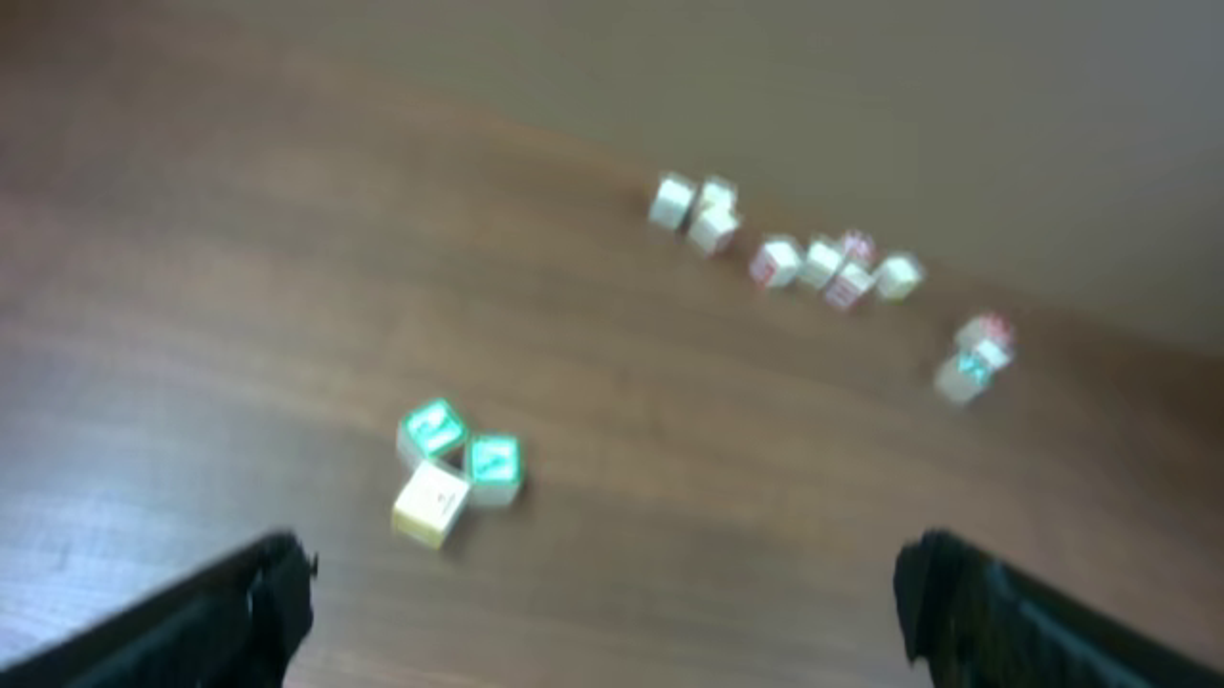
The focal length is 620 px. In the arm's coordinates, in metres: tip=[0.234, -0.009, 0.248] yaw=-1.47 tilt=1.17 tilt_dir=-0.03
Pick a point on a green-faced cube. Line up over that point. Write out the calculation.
Green-faced cube: at (494, 459)
Going straight down, the gripper lands: below the picture
Gap right in the picture ≈ 0.002 m
Gap up in the picture ≈ 0.141 m
Picture right, in the arm's axes = (cos(yaw), sin(yaw)) = (cos(-1.47), sin(-1.47)) = (0.101, -0.995)
Picture up, in the arm's axes = (-sin(yaw), cos(yaw)) = (0.995, 0.101)
Move = gap right * picture right + gap up * picture up = 0.002 * (0.101, -0.995) + 0.141 * (0.995, 0.101) = (0.140, 0.012) m
Target = tip + move = (0.234, -0.009) + (0.140, 0.012) = (0.374, 0.003) m
Length of the move = sqrt(0.140^2 + 0.012^2) = 0.141 m
Lined up before moving (within 0.02 m)? 0.141 >= 0.02, so no
